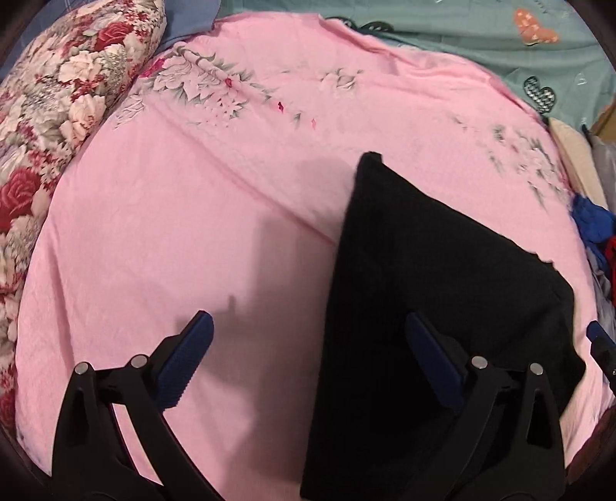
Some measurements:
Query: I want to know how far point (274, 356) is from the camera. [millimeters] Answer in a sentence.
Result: The distance between the lens and point (274, 356) is 138 millimeters.
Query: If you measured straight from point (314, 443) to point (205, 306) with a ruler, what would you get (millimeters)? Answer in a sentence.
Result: Measured point to point, point (314, 443) and point (205, 306) are 110 millimeters apart.
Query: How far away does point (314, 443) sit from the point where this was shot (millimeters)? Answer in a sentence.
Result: Judging by eye, point (314, 443) is 96 millimeters from the camera.
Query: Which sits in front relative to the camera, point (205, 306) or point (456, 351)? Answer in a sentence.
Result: In this photo, of point (205, 306) and point (456, 351), the one closer to the camera is point (456, 351).
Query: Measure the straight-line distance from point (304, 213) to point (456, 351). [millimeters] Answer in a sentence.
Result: The actual distance between point (304, 213) and point (456, 351) is close to 138 millimeters.
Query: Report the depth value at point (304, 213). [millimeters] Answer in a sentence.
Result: In camera coordinates, point (304, 213) has a depth of 178 millimeters.
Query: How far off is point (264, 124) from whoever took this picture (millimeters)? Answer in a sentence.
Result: Looking through the camera, point (264, 124) is about 210 millimeters away.
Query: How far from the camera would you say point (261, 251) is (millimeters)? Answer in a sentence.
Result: Point (261, 251) lies at roughly 164 millimeters from the camera.
